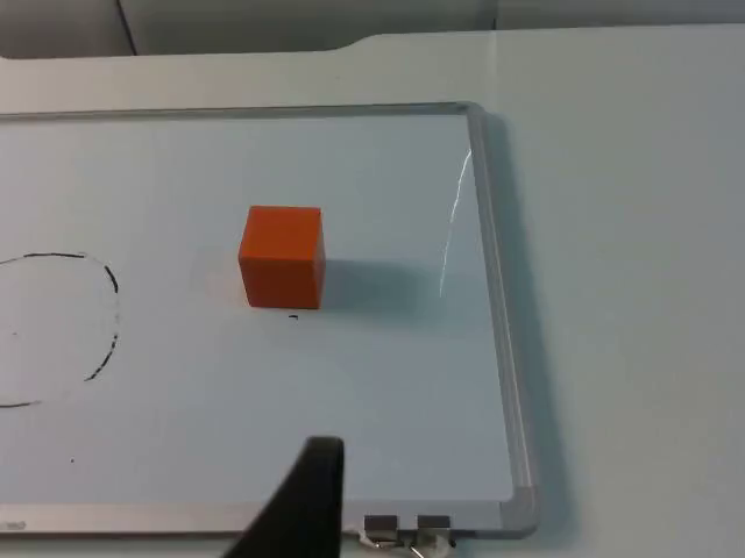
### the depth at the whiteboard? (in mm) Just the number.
459

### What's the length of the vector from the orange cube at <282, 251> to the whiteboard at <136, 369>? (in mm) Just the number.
122

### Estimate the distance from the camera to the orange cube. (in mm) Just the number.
447

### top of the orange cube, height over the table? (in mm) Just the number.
63

